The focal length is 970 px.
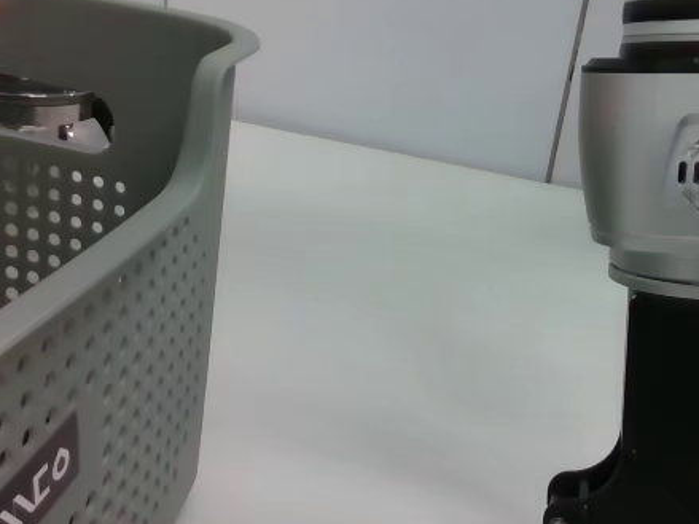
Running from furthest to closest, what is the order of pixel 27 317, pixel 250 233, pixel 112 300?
pixel 250 233
pixel 112 300
pixel 27 317

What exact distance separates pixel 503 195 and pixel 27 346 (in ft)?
2.053

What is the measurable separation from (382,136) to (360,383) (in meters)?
0.436

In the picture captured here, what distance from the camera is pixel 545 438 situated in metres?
0.480

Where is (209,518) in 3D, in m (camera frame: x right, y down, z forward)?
(-0.057, 0.104, 0.400)

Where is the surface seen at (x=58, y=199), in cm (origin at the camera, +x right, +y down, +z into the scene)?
(-12.2, -2.6, 41.7)

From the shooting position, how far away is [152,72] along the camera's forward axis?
15.06 inches

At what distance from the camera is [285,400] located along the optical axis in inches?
19.18

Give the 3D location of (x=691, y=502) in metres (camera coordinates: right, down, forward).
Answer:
(0.093, 0.065, 0.261)

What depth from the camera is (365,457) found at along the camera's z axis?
450mm

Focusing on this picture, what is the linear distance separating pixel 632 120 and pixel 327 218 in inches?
19.24

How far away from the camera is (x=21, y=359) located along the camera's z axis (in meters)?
0.230

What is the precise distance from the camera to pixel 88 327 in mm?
259

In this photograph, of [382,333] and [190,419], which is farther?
[382,333]

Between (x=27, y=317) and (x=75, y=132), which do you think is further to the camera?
(x=75, y=132)

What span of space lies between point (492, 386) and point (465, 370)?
0.020 m

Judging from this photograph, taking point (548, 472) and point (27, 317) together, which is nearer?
point (27, 317)

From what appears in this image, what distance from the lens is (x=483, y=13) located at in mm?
840

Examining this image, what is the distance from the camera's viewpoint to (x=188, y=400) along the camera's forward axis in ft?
1.193

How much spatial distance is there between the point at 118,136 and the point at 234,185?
0.365 metres

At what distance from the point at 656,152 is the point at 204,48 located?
0.193 m

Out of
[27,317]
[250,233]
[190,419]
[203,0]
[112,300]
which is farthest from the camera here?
[203,0]

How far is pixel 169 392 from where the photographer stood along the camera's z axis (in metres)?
0.338
